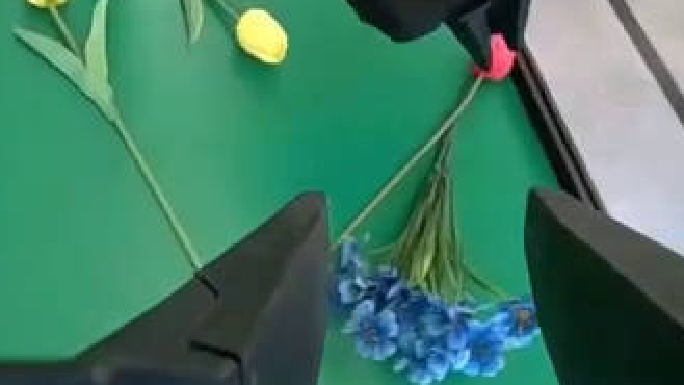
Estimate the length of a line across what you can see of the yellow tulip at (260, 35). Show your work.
True span ≈ 5.0 cm
Edges: (241, 17), (284, 59)
Apparent span = sqrt((284 - 241)^2 + (59 - 17)^2) = 60 px
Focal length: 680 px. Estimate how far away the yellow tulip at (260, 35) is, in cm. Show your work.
Depth = focal length * true span / apparent span = 680 * 5.0 / 60 = 56.7 cm
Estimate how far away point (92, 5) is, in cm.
56.3
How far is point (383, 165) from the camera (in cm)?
55.9
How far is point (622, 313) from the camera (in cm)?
7.4
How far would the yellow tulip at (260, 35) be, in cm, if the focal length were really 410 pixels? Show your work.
Depth = focal length * true span / apparent span = 410 * 5.0 / 60 = 34.2 cm
